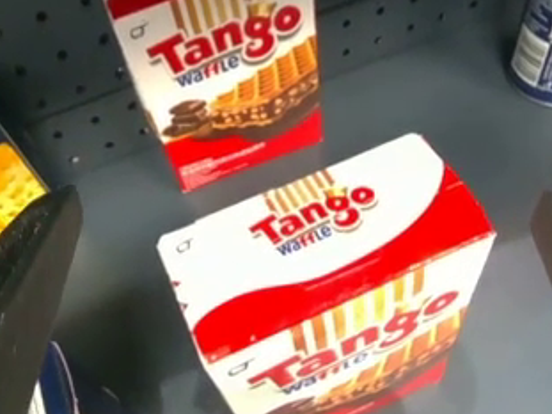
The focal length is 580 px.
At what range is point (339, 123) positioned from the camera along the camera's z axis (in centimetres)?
39.5

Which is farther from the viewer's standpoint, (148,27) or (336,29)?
(336,29)

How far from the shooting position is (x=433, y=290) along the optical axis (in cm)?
19.5

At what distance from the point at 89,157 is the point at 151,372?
0.512 feet

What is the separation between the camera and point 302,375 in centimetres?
20.1

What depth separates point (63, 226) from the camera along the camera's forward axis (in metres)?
0.110

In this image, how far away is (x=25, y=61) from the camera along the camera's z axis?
324 mm

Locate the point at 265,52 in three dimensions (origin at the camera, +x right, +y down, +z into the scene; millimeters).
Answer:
(-6, -81, 315)

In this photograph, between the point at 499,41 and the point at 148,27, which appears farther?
the point at 499,41

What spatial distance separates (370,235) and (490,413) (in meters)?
0.155

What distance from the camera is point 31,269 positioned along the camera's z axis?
0.310 ft

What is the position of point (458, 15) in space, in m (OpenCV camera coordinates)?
(0.128, -0.134, 0.424)

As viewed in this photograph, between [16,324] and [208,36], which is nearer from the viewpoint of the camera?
[16,324]

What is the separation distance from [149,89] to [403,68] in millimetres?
195

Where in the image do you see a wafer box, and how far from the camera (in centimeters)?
(334, 299), 17.2 centimeters

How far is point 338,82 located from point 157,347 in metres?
0.220

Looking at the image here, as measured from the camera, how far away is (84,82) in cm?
35.0

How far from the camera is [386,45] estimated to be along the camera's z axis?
0.419 m
